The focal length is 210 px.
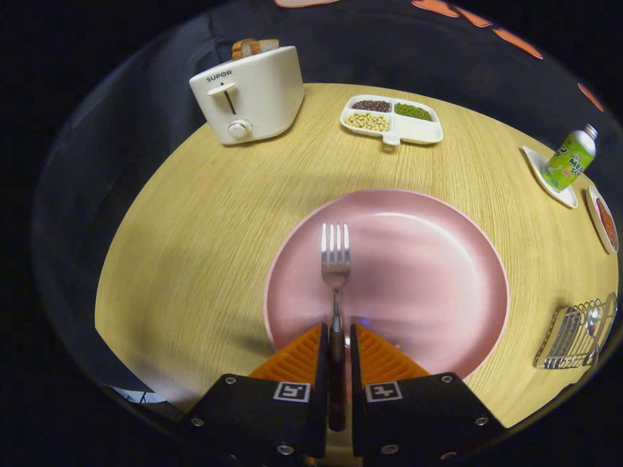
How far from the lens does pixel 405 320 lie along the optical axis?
0.149 meters

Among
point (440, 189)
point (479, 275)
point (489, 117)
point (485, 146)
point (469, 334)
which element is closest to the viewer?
point (469, 334)

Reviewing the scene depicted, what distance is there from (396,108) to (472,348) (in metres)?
0.410

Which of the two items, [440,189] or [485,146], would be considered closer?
[440,189]

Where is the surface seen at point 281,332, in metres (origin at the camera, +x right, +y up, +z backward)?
(-0.025, -0.084, -0.143)

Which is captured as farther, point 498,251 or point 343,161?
point 343,161

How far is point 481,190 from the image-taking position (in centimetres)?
20.4

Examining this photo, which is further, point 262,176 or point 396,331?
point 262,176

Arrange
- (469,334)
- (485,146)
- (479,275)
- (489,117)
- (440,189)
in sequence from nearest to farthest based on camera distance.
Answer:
(469,334)
(479,275)
(440,189)
(485,146)
(489,117)

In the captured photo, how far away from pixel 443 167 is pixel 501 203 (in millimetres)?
97

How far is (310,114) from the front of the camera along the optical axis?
0.322 m

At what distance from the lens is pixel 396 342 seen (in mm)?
141

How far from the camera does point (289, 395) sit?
56 mm

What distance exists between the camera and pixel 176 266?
208 mm

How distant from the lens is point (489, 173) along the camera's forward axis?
0.214 m

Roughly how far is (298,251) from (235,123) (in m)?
0.219

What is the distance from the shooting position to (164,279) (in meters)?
0.203

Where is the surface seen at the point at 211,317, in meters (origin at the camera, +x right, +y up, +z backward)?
(-0.101, -0.091, -0.176)

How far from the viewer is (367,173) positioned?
0.235 metres

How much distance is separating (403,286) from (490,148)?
1.071 ft

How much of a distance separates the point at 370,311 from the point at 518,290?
0.173m

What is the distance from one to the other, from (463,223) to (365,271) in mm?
107

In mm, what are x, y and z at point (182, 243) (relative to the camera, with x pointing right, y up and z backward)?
(-156, -12, -221)
